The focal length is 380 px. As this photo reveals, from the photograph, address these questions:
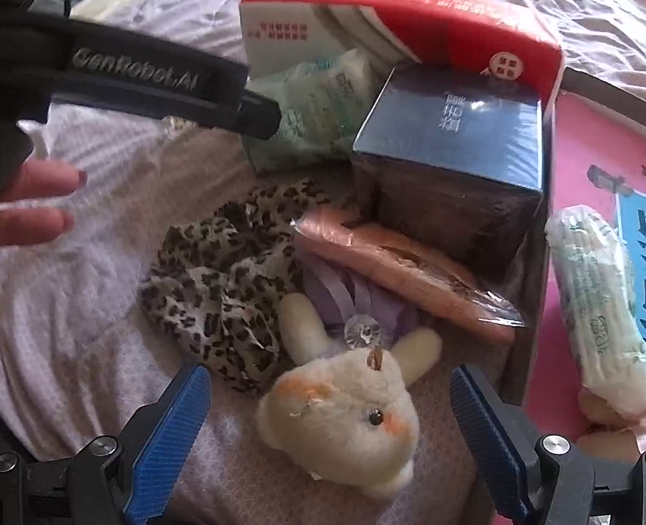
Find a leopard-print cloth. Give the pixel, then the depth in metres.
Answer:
(224,271), 0.169 metres

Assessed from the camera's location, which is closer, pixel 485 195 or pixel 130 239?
pixel 485 195

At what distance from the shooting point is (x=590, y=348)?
0.314 ft

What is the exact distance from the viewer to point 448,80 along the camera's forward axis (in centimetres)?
15.6

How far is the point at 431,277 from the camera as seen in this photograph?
5.39 inches

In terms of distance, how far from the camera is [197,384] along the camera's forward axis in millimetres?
106

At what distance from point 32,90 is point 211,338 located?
0.382 ft

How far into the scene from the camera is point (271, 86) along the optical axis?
0.594 feet

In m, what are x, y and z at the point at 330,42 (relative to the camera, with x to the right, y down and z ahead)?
(0.003, -0.116, 0.177)

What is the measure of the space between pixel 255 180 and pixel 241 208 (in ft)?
0.121

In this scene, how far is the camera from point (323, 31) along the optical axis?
0.173 meters

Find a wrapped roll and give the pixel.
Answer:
[602, 299]

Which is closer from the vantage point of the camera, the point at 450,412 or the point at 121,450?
the point at 121,450

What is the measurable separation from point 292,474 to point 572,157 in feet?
0.747

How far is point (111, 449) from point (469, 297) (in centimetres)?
12.5

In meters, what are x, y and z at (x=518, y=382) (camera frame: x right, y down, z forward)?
(0.074, 0.046, 0.126)

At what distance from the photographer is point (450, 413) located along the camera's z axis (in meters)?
0.141

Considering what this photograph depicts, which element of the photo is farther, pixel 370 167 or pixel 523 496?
pixel 370 167

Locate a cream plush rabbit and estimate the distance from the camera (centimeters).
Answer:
[341, 414], 11.5 centimeters

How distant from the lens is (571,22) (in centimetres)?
29.4

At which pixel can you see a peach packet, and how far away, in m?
(402, 271), 0.137 m
